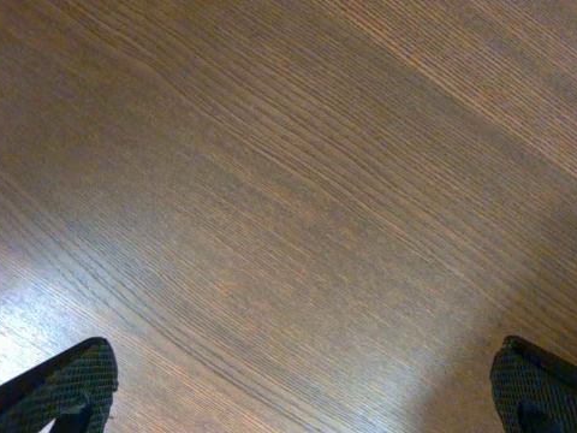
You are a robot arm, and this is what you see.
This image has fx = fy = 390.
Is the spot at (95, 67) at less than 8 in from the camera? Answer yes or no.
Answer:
No
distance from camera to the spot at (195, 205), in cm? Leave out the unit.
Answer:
29.7
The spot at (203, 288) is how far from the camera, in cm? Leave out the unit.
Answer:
30.2
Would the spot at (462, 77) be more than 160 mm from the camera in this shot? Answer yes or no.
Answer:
Yes
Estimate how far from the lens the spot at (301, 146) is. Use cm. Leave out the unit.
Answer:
28.3
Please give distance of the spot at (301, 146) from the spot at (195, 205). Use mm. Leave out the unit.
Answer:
90
